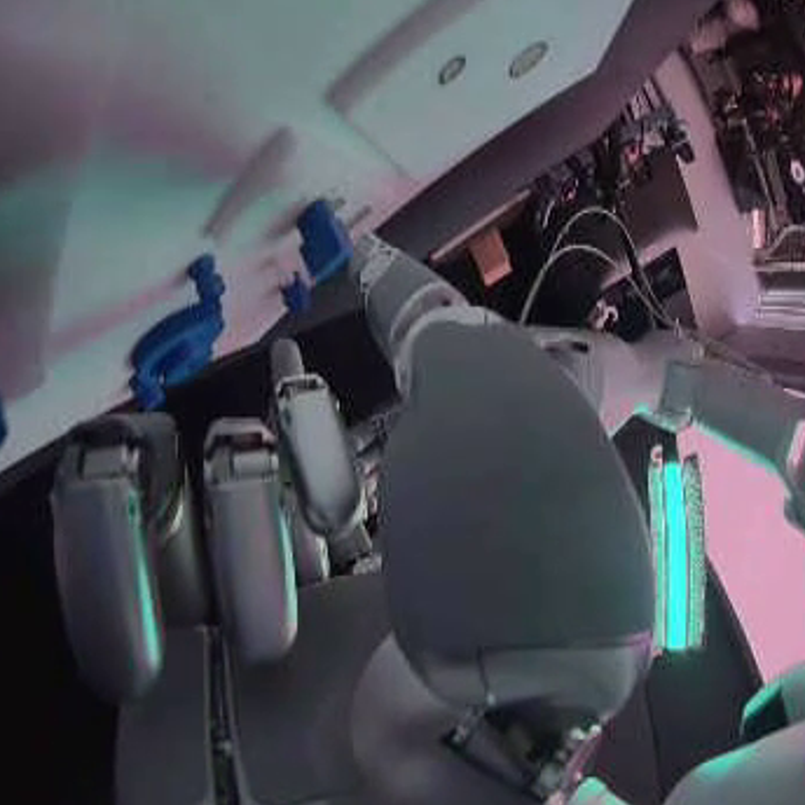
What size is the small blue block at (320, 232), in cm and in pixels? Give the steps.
Real size ≈ 3.2 cm
Opposite edges: (309, 204), (336, 273)
Size in the image = sqrt((336 - 309)^2 + (273 - 204)^2) = 74 px
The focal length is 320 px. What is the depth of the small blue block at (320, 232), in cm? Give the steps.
Depth = focal length * real size / size in the image = 320 * 3.2 / 74 = 13.8 cm
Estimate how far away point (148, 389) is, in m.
0.180
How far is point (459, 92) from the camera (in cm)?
11.9
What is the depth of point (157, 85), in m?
0.049
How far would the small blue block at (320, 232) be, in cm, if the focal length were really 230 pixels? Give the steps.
Depth = focal length * real size / size in the image = 230 * 3.2 / 74 = 9.9 cm
